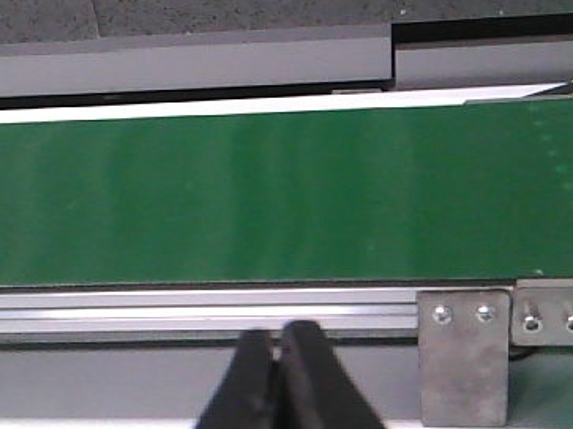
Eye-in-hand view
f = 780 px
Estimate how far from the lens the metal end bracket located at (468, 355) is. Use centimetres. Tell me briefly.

Roughly 30.1cm from the viewpoint.

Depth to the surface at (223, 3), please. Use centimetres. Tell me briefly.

Estimated at 55.9cm.

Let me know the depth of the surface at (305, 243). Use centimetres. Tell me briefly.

The depth is 31.6cm.

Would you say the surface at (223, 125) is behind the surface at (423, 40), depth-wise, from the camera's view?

No

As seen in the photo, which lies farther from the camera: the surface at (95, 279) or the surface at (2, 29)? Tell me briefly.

The surface at (2, 29).

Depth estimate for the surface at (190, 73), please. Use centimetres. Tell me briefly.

60.6cm, roughly.

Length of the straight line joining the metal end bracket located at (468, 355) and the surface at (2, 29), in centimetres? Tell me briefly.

My estimate is 44.3cm.

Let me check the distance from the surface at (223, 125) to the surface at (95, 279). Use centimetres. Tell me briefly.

It's about 13.4cm.

